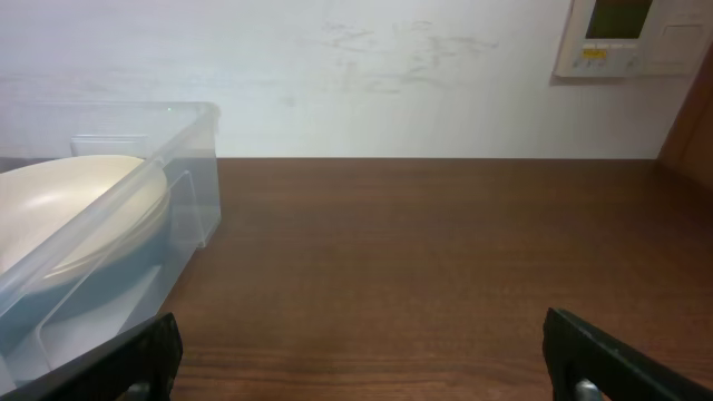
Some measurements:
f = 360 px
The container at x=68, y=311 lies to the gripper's left.
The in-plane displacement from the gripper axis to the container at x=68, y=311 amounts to 178 mm to the left and 85 mm down.
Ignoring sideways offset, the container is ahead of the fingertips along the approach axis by 101 mm.
